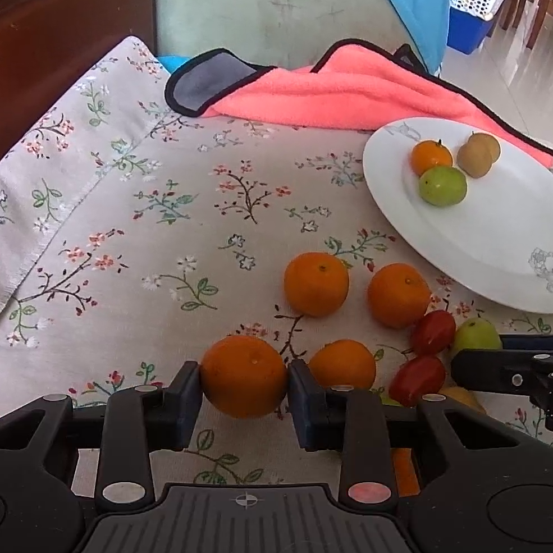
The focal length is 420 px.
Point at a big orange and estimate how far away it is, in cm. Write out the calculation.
Position in the image: (398, 293)
Edges: (380, 269), (414, 323)
Span in the image = √((414 − 380)² + (323 − 269)²) = 64 px
True span ≈ 3.2 cm
Distance from the camera = focal length × true span / span in the image = 420 × 3.2 / 64 = 21.0 cm
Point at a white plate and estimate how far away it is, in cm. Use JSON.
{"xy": [520, 242], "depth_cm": 25.3}
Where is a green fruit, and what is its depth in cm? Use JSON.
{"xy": [442, 186], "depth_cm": 25.2}
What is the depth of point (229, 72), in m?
0.326
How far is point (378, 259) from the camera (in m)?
0.236
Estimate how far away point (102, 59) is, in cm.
31.0
